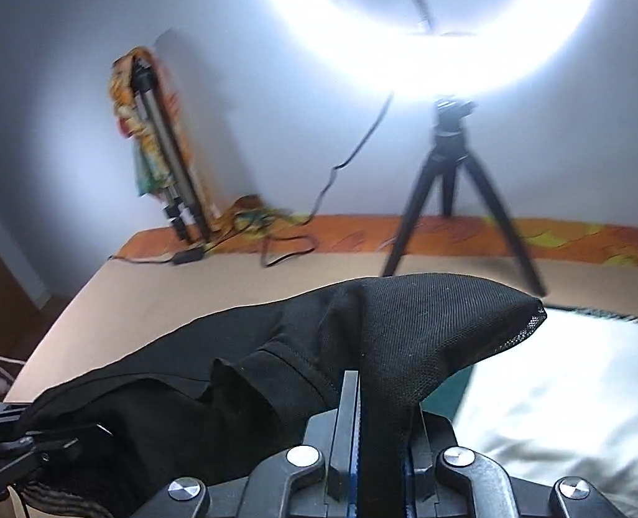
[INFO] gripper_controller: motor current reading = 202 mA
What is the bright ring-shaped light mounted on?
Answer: On a small black tripod.
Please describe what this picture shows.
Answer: A robotic gripper holds a piece of black fabric above a table, with an illuminated light on a tripod standing near the wall behind it.
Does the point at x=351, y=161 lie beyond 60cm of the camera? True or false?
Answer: false
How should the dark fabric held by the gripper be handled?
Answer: Keep a firm but gentle grip on the fabric and move it slowly so that it does not slip or snag.
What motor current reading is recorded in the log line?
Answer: The recorded motor current reading is 202 mA.
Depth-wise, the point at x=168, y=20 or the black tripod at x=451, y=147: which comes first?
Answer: the black tripod at x=451, y=147
